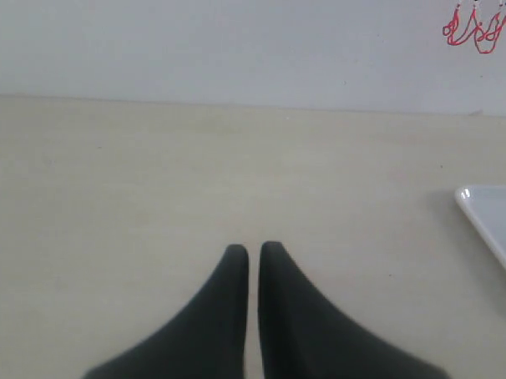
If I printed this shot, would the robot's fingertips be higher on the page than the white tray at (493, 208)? No.
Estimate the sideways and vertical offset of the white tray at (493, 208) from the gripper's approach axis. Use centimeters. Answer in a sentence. Aligning the claw with the white tray at (493, 208) in the tool frame takes 26.4 centimeters to the right and 11.7 centimeters down.
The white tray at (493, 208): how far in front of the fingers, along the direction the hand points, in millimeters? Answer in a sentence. The forward offset of the white tray at (493, 208) from the gripper's fingertips along the gripper's pointing direction is 320 millimeters.
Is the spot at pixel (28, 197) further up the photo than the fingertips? Yes.
